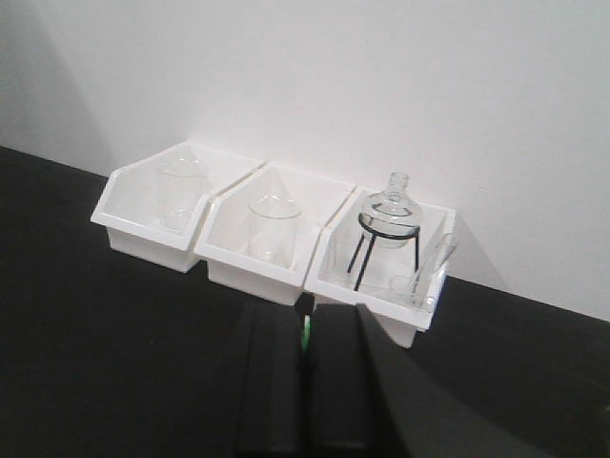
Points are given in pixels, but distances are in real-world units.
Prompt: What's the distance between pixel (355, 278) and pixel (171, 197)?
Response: About 327 millimeters.

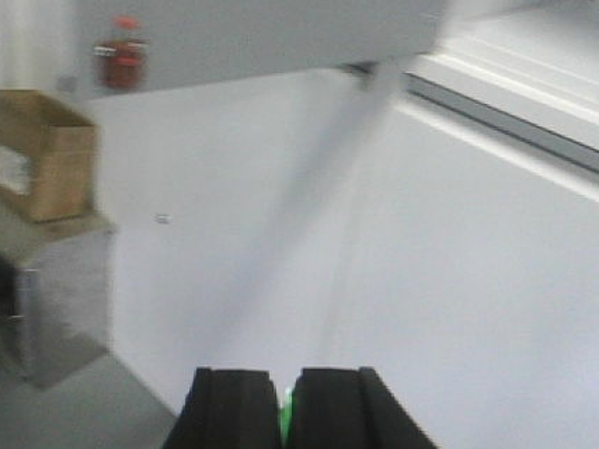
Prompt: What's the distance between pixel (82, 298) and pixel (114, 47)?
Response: About 1000 millimeters.

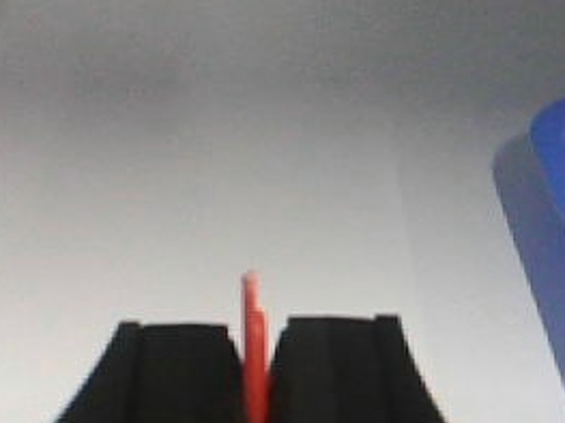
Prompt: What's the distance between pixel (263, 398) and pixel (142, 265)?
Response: About 275 millimeters.

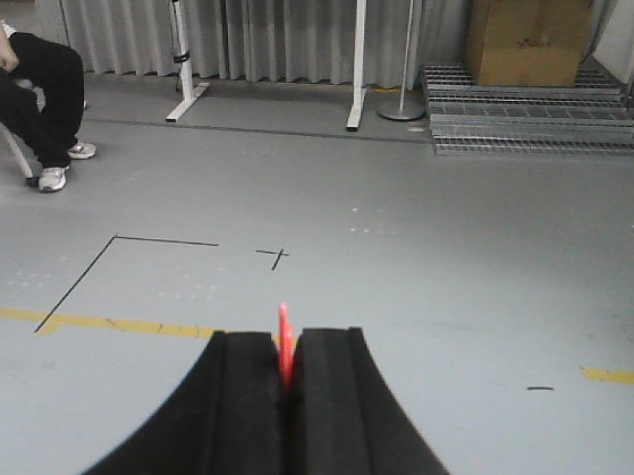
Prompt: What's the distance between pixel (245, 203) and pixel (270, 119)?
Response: About 960 millimeters.

